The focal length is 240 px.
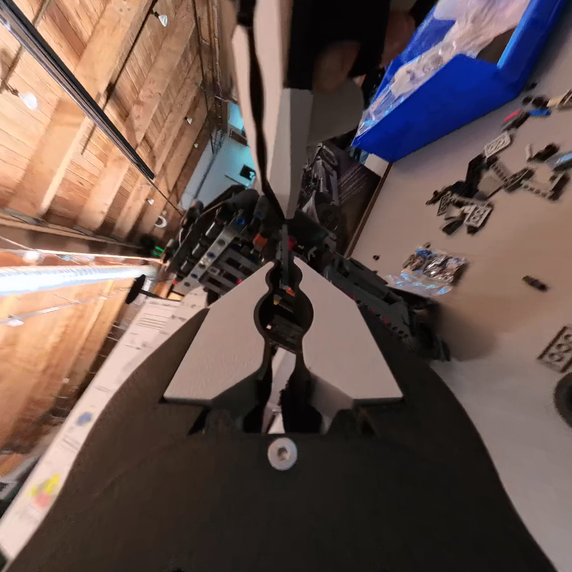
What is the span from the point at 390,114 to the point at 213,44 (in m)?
6.52

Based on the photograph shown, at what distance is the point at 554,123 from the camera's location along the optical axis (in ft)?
0.82

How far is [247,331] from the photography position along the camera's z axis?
0.08m

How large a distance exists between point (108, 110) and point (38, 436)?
618.9 cm

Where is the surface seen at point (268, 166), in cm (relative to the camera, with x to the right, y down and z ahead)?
(-1.0, -6.7, 13.5)

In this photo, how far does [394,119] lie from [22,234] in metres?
2.95

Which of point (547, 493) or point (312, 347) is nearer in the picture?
point (312, 347)

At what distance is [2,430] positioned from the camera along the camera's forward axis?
13.091 feet

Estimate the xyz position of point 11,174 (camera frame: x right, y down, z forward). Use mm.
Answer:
(-2922, -1192, 2564)

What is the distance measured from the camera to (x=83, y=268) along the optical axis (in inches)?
130.32

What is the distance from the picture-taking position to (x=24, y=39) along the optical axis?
174.6 centimetres

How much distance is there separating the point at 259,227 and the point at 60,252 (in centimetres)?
345.1

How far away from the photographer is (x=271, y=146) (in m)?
0.13

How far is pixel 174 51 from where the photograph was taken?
12.924 ft

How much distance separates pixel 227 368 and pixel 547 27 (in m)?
0.51

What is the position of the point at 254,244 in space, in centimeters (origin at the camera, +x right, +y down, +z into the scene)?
(-2.2, -2.8, 16.7)

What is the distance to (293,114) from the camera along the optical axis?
0.11 m

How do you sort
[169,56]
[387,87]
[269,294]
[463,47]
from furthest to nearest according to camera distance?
[169,56], [387,87], [463,47], [269,294]

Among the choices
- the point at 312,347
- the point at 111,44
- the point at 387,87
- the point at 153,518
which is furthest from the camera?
the point at 111,44

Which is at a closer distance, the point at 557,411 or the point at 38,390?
the point at 557,411

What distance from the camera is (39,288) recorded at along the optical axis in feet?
8.17

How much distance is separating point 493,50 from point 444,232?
256 mm

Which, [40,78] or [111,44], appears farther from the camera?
[111,44]
